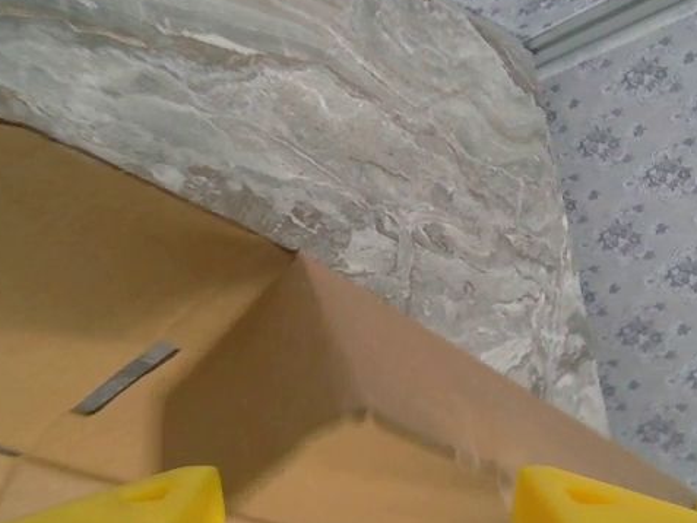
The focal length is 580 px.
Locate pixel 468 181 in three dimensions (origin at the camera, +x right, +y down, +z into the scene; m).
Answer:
(0.105, -0.069, 0.502)

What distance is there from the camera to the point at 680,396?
622mm

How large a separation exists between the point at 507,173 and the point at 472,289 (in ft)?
0.493

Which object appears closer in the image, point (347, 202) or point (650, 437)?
point (347, 202)

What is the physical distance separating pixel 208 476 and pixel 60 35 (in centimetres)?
24.9

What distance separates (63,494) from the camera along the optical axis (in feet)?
0.738

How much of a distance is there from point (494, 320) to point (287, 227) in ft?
0.753

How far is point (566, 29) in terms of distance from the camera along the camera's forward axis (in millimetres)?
676

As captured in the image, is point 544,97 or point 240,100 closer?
point 240,100

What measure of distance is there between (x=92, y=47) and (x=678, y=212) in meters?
0.601

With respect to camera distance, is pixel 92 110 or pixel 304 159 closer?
pixel 92 110

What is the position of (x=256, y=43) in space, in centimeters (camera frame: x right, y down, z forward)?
(-5.6, -13.2, 35.2)

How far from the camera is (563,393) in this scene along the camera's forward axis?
55.4 cm

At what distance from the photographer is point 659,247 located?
0.638 meters

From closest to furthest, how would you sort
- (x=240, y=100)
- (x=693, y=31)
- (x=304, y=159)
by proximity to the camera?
1. (x=240, y=100)
2. (x=304, y=159)
3. (x=693, y=31)

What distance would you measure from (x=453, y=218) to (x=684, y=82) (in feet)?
1.168

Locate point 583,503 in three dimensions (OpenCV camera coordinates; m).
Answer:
(0.031, 0.032, 0.074)

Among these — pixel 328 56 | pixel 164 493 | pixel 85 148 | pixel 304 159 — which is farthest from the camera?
pixel 328 56

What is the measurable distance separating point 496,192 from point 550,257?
111mm

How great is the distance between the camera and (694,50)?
0.615 metres

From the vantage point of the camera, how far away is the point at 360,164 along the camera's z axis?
1.313ft

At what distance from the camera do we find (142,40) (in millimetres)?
295

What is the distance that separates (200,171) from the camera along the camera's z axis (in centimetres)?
30.4
